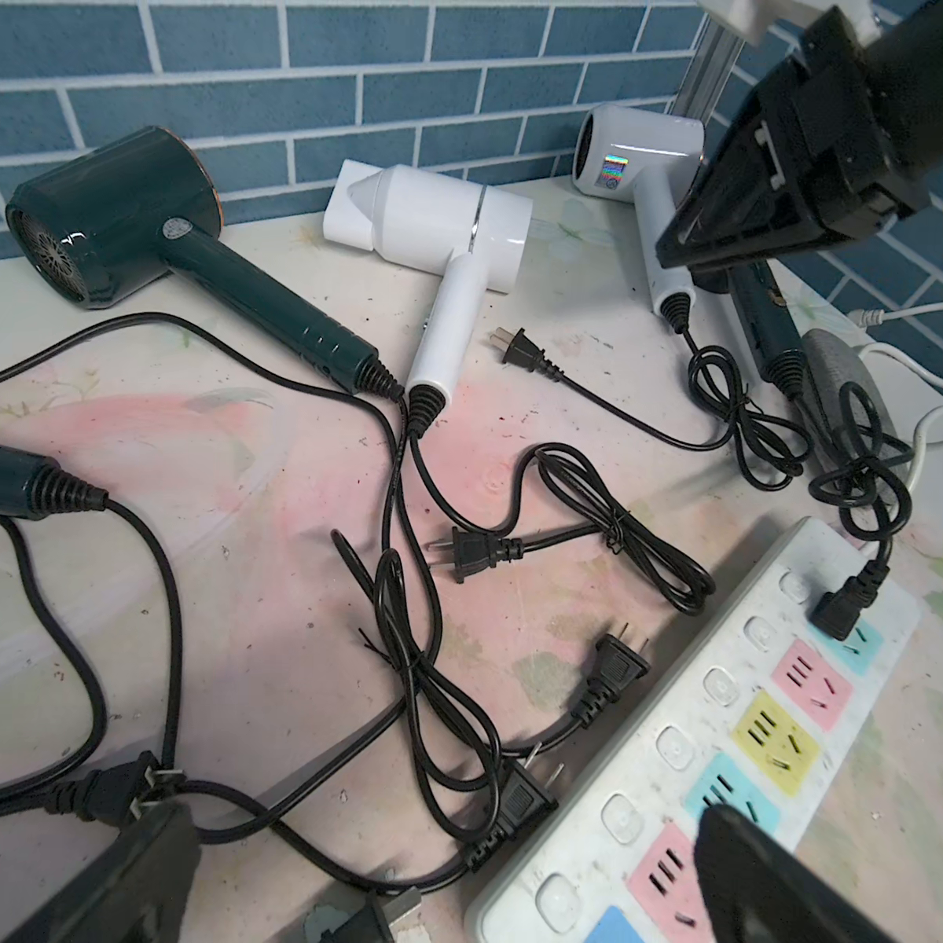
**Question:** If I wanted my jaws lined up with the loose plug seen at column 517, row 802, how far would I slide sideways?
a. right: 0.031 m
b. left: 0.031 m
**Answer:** a

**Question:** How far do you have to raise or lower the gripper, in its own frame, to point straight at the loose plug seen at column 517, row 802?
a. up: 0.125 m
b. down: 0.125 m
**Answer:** b

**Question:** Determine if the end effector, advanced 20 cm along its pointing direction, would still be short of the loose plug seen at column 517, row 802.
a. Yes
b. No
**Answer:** b

